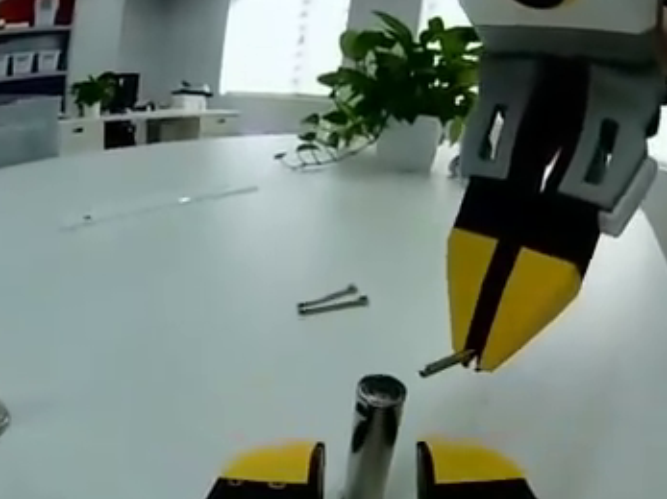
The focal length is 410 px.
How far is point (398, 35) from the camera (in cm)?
78.3
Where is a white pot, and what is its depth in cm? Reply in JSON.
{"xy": [406, 146], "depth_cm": 82.3}
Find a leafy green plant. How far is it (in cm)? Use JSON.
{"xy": [398, 75], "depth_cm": 77.1}
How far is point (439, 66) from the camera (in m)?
0.77
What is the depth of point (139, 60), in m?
4.22
